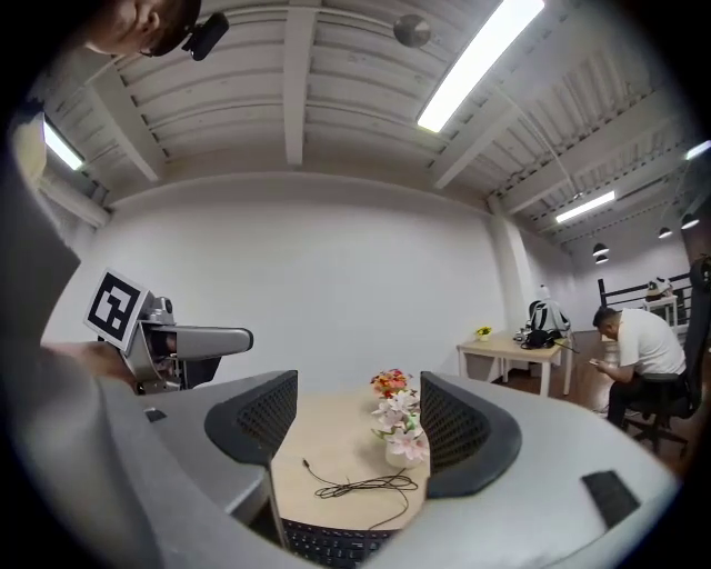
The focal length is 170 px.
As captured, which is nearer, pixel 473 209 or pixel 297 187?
pixel 297 187

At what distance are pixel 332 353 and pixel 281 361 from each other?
384 millimetres

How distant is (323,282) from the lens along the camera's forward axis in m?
1.27

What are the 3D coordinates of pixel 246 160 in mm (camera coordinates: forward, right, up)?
(1134, -1003, 1108)

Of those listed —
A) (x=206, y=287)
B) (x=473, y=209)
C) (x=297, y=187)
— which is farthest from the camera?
(x=473, y=209)

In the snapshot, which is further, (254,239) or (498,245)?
(498,245)

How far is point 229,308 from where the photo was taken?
3.425ft

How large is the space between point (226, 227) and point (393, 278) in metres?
1.46

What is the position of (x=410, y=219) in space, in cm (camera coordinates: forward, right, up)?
(155.4, 51.2, 64.0)

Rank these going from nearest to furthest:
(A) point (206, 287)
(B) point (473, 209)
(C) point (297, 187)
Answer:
(A) point (206, 287) < (C) point (297, 187) < (B) point (473, 209)

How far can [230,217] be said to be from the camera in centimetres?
112.8

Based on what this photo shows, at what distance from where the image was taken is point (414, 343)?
4.610 feet

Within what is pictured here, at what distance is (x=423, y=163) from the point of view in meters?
1.53

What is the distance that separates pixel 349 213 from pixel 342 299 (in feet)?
2.44

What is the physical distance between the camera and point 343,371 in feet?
4.00

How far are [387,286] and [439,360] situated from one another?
2.958 feet

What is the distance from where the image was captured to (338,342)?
123.8 centimetres

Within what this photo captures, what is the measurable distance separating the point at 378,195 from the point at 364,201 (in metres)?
0.17

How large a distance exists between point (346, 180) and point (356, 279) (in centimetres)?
94.6

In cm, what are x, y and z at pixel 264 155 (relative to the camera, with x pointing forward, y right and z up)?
(118.2, -84.4, 117.1)

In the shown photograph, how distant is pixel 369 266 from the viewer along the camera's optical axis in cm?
138.6

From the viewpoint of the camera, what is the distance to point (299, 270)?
123.1 cm

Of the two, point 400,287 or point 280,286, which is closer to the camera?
point 280,286
